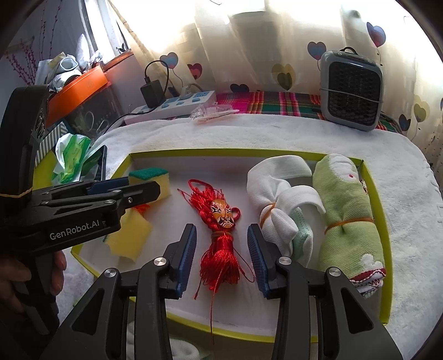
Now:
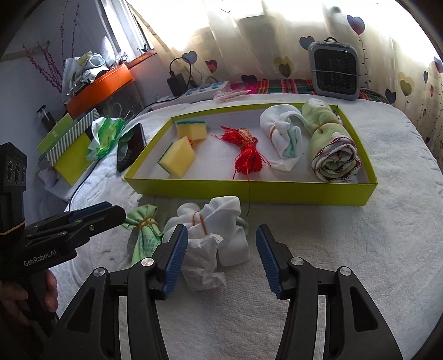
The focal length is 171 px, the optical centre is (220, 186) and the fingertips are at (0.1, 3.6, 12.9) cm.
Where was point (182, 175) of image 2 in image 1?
[135, 257]
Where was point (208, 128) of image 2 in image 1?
[174, 176]
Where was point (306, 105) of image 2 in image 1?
[324, 165]
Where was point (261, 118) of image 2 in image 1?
[250, 179]
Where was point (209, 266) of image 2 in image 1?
out of view
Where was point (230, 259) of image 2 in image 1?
out of view
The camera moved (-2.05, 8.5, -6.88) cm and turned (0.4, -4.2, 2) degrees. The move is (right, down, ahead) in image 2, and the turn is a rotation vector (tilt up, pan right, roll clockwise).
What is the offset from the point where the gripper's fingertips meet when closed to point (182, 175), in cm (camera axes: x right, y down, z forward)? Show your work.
Same point in image 1: (135, 257)
Lens distortion: too large to triangulate
Depth by eye ~ 21.2 cm
Right of the camera = (x - centre x) * depth / focal length = (182 - 220) * 21.2 / 171 = -4.7 cm
Down from the camera = (y - centre y) * depth / focal length = (175 - 186) * 21.2 / 171 = -1.4 cm
From the fingertips = (right, down, depth) - fingertips = (-4.7, -1.4, 21.2) - (0.1, 3.6, 12.9) = (-4.8, -5.0, 8.3) cm
Would closing now pinch that exact spot? no
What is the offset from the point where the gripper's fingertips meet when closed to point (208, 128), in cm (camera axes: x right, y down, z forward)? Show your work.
Same point in image 1: (174, 176)
Lens distortion: small
Corrected for the turn = (174, 176) rotated by (-0.4, 4.2, -2) degrees = (187, 179)
Parallax in y = 179 - 128 = 51 px
Pixels from centre = 179 - 186 = -7 px
Depth = (focal length * move down - pixels from centre * move ahead) / parallax = (171 * 8.5 - (-7) * (-6.88)) / 51 = (1453.5 - 48.16) / 51 = 1405.34 / 51 = 27.6 cm
Right of the camera ~ -1.9 cm
Down from the camera ~ -9.6 cm
From the fingertips = (right, down, depth) - fingertips = (-1.9, -9.6, 27.6) - (0.1, 3.6, 12.9) = (-2.0, -13.2, 14.7) cm
Would closing now pinch that exact spot? no
